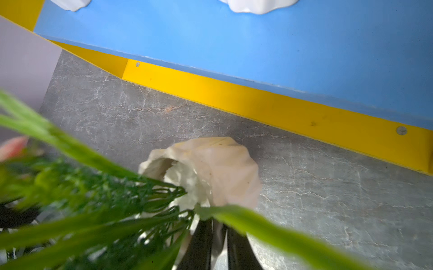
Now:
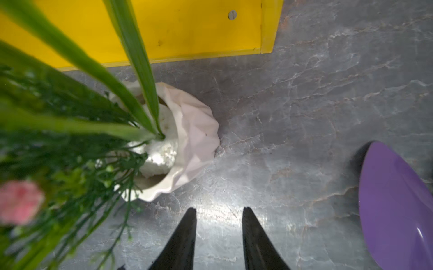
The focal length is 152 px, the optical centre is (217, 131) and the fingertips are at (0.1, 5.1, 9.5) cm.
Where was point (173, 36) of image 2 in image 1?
[329, 123]
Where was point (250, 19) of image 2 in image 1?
[422, 144]
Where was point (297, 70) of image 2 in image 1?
out of view
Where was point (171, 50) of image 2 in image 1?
[320, 133]
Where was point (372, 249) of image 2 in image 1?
out of view
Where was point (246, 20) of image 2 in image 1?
[416, 142]
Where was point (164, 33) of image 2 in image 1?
[320, 118]
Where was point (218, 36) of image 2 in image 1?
[378, 142]
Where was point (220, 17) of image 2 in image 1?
[385, 127]
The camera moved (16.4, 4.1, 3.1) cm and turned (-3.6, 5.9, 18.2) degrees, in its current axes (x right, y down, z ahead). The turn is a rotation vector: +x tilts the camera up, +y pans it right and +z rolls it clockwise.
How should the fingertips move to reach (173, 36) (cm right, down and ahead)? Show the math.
Same point in image 1: (329, 123)
Lens distortion: small
Corrected for the turn = (329, 123) rotated by (3.6, -5.9, -18.2) degrees = (299, 84)
Disparity in x = 299 - 173 = 126 px
Pixels from centre = 299 - 217 = 82 px
Depth = (focal length * move right - pixels from centre * move ahead) / disparity = (152 * 16.4 - 82 * 3.1) / 126 = (2492.8 - 254.2) / 126 = 2238.6 / 126 = 17.8 cm
Right of the camera ≈ -5.2 cm
Down from the camera ≈ -10.4 cm
From the fingertips = (right, down, depth) - fingertips = (-5.2, -10.4, 17.8) - (0.1, 5.1, 9.5) = (-5.3, -15.5, 8.3) cm
If I closed now, would that point be between the fingertips? no
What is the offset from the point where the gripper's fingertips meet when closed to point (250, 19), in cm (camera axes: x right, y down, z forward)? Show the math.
Same point in image 1: (422, 144)
Lens distortion: small
Corrected for the turn = (422, 144) rotated by (3.6, -5.9, -18.2) degrees = (378, 78)
Disparity in x = 378 - 250 = 128 px
Pixels from centre = 378 - 217 = 161 px
Depth = (focal length * move right - pixels from centre * move ahead) / disparity = (152 * 16.4 - 161 * 3.1) / 128 = (2492.8 - 499.1) / 128 = 1993.7 / 128 = 15.6 cm
Right of the camera ≈ 3.3 cm
Down from the camera ≈ -10.8 cm
From the fingertips = (right, down, depth) - fingertips = (3.3, -10.8, 15.6) - (0.1, 5.1, 9.5) = (3.2, -15.9, 6.1) cm
If I closed now, would that point be between the fingertips? no
